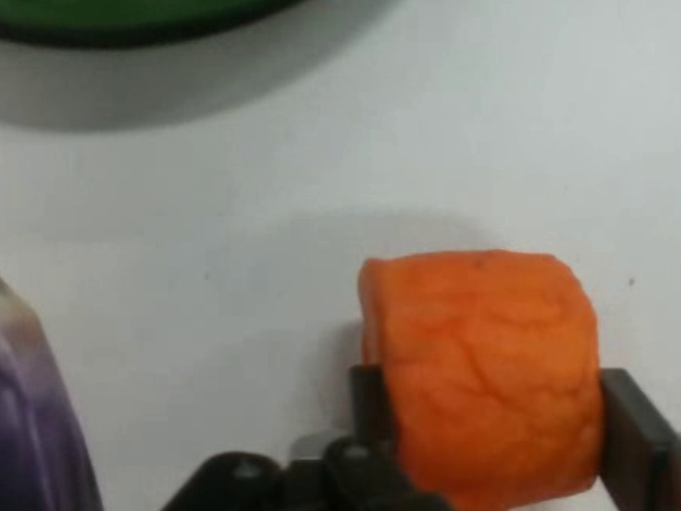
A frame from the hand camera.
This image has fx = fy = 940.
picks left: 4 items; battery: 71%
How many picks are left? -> 4 items
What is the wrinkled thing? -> An orange chunk
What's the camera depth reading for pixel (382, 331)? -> Somewhere near 179 mm.
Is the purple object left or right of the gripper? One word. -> Left
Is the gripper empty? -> No, it's holding something
